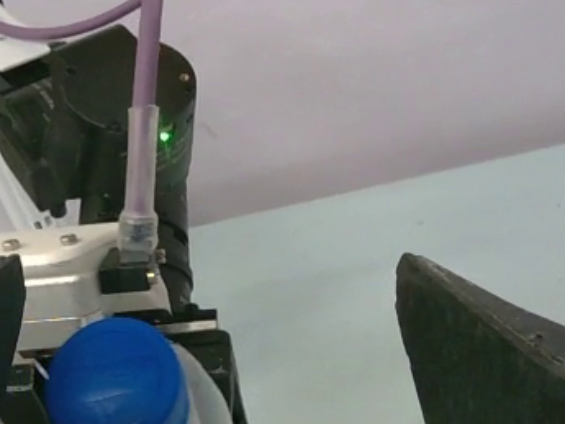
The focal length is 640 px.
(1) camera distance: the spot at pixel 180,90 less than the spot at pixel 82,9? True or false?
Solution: true
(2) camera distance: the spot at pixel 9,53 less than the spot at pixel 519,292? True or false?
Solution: true
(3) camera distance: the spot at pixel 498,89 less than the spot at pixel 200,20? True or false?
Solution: false
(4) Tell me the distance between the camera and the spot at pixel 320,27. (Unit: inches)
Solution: 33.3 in
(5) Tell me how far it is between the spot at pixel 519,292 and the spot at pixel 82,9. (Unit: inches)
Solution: 23.9 in
